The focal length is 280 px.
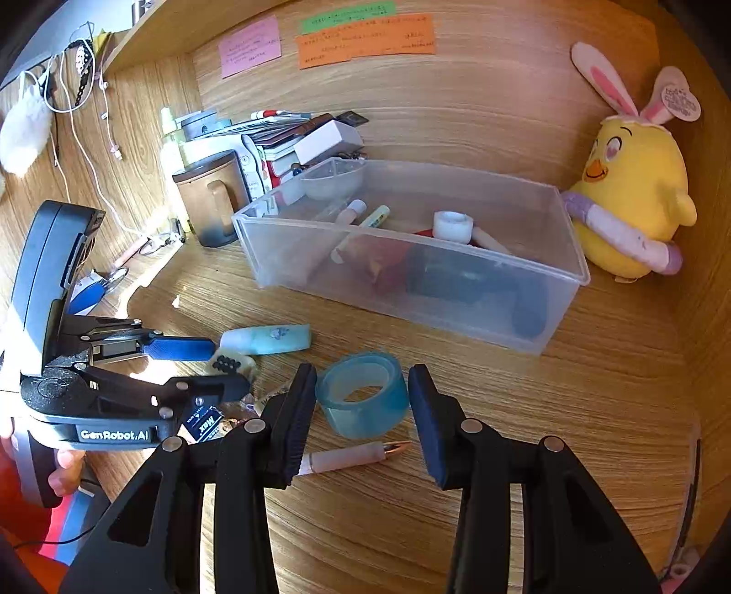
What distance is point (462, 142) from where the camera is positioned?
0.320 m

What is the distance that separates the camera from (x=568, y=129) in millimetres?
233

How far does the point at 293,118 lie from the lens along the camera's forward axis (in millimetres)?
321

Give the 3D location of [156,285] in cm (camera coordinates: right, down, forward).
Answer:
(-26.9, -2.2, 30.1)

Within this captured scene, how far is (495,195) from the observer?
0.826 feet

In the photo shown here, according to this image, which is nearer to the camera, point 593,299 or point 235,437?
point 235,437

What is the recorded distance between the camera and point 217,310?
0.248 m

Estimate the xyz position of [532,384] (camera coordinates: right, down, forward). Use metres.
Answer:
(0.114, 0.054, 0.156)

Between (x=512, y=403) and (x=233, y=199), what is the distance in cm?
36.0

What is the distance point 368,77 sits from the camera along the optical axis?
30.5cm

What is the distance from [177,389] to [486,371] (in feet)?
0.610

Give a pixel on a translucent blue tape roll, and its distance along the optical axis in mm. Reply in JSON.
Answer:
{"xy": [366, 411], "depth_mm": 103}

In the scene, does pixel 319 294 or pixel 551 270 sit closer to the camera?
pixel 551 270

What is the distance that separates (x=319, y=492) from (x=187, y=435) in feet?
0.332

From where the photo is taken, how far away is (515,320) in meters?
0.161

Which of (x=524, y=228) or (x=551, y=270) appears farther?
(x=524, y=228)

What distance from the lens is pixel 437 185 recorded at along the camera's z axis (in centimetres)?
27.6

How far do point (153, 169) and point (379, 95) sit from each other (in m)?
0.424
